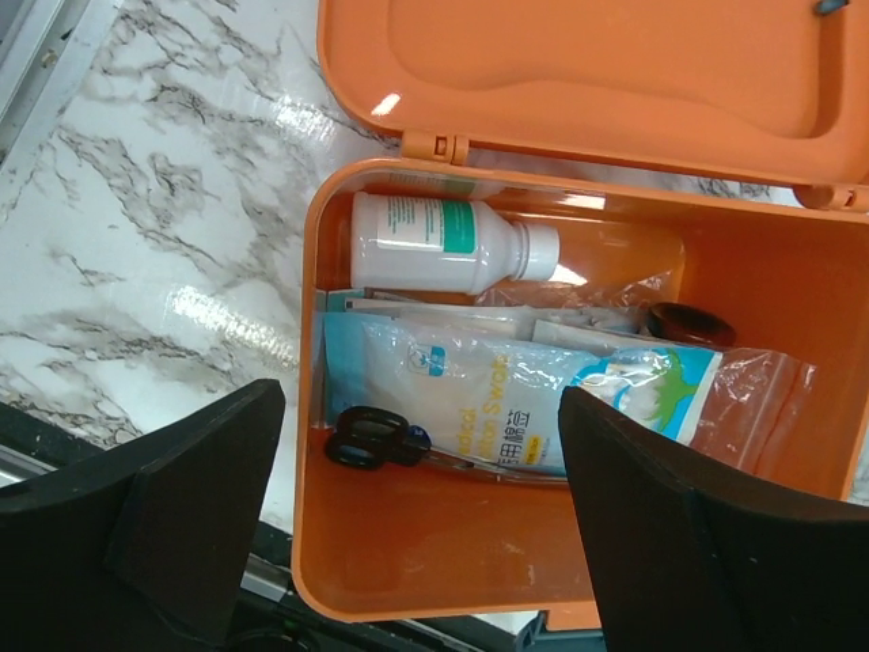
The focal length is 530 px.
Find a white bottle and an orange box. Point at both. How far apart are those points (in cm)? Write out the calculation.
White bottle: at (414, 243), depth ~ 23.7 cm
Orange box: at (750, 91), depth ~ 20.6 cm
Gap across the image ~ 14.3 cm
Depth gap = 23.7 - 20.6 = 3.1 cm
Straight-line distance = sqrt(gap across the image**2 + depth gap**2) = sqrt(14.3**2 + 3.1**2) = 14.6 cm
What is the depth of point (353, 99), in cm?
15.6
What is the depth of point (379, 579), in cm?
20.2
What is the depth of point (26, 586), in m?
0.059
